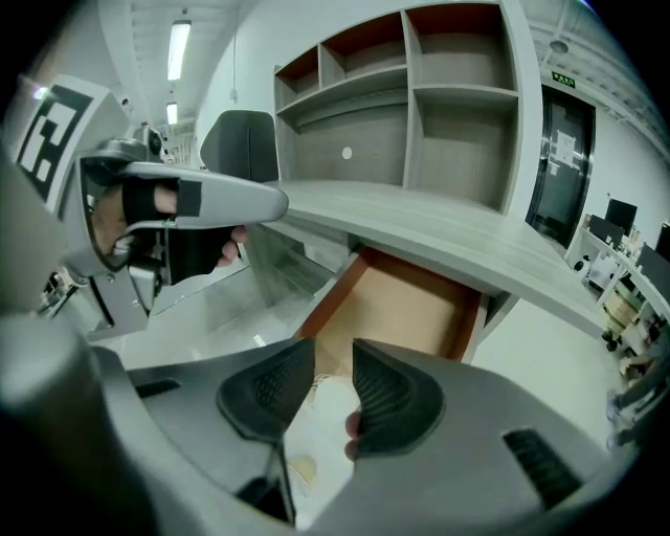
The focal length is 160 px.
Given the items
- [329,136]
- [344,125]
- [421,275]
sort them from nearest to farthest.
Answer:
[421,275] → [344,125] → [329,136]

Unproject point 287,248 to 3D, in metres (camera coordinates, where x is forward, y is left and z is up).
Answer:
(0.889, 0.265, 0.087)

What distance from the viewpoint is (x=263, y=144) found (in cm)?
68.8

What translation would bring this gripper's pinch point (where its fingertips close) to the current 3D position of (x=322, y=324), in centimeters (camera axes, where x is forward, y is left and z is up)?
(12.9, 0.9, -4.1)

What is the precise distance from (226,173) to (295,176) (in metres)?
0.356

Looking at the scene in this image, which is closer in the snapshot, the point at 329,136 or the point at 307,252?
the point at 329,136

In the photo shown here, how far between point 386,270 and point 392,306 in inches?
2.68

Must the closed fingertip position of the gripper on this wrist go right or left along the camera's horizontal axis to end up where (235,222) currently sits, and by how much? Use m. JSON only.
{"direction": "left", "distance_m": 0.053}

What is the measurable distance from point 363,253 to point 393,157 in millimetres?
438

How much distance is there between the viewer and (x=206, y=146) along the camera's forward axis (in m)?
0.525

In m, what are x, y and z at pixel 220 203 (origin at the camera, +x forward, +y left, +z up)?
(0.074, 0.063, 0.034)

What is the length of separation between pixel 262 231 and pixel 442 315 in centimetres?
77.9

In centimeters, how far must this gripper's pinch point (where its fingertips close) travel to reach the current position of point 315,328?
12.5

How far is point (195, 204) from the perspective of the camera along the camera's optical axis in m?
0.065

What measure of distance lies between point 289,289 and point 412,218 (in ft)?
3.174

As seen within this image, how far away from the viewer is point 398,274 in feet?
0.855

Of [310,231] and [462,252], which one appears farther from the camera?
[310,231]

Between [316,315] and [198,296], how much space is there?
0.847m

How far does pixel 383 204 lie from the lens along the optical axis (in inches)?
8.80

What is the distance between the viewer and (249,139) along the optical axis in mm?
620

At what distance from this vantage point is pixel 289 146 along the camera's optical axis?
66.8cm

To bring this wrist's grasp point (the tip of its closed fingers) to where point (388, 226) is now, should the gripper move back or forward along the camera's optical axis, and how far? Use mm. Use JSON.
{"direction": "forward", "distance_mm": 38}

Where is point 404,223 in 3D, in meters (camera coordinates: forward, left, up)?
(0.153, -0.075, 0.042)

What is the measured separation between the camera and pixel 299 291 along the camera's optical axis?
3.490ft

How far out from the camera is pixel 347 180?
2.057 feet

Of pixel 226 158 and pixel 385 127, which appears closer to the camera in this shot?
pixel 385 127

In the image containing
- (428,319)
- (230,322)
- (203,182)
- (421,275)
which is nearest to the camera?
(203,182)
